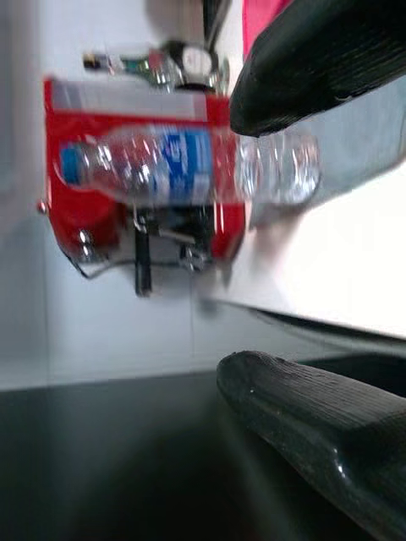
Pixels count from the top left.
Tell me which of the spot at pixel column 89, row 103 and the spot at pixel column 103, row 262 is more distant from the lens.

spot at pixel column 103, row 262

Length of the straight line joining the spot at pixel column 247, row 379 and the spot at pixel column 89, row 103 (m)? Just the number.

0.483

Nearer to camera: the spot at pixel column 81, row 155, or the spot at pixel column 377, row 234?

spot at pixel column 377, row 234

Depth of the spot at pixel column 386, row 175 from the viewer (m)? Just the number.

0.220

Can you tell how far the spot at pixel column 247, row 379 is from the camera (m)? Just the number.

0.077

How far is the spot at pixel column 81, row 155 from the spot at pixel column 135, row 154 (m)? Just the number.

0.044

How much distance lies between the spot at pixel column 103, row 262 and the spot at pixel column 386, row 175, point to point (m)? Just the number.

0.426

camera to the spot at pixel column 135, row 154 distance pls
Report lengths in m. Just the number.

0.257

